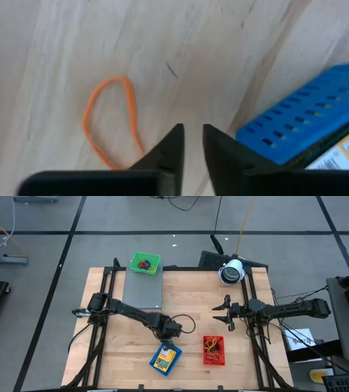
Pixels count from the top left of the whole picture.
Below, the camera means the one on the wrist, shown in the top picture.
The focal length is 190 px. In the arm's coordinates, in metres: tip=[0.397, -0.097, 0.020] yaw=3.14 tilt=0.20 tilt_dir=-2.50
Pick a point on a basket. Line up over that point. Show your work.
Basket: at (301, 124)
Spot straight below the gripper: (185, 117)
Error right in the picture ≈ 0.056 m
Error up in the picture ≈ 0.007 m, ignoring height (the point only appears below the landing spot because of the viewpoint)
Picture right, in the arm's axes = (cos(yaw), sin(yaw)) = (cos(3.14), sin(3.14)) = (-1.000, 0.002)
Picture up, in the arm's axes = (-sin(yaw), cos(yaw)) = (-0.002, -1.000)
Move = error right × picture right + error up × picture up = 0.056 × (-1.000, 0.002) + 0.007 × (-0.002, -1.000) = (-0.056, -0.007) m
Goal = tip + move = (0.397, -0.097) + (-0.056, -0.007) = (0.341, -0.104) m
Distance to move = √((-0.056)² + (-0.007)²) = 0.056 m
Lined up before the move (within 0.02 m)? 0.056 ≥ 0.02, so no
